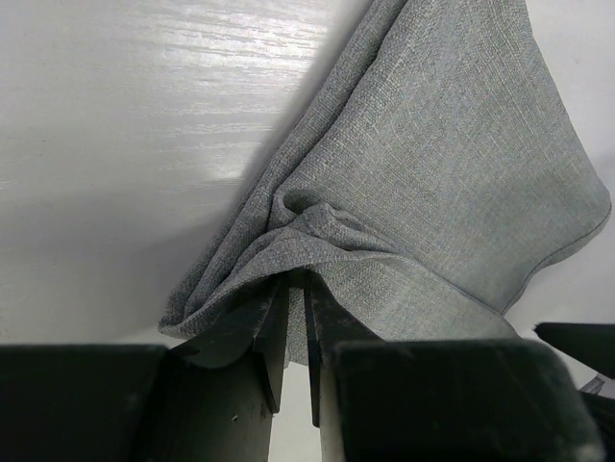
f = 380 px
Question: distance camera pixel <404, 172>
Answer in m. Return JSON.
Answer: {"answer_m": 0.189}

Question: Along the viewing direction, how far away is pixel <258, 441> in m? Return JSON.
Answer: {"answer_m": 0.098}

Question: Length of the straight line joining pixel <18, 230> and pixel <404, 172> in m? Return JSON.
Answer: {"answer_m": 0.157}

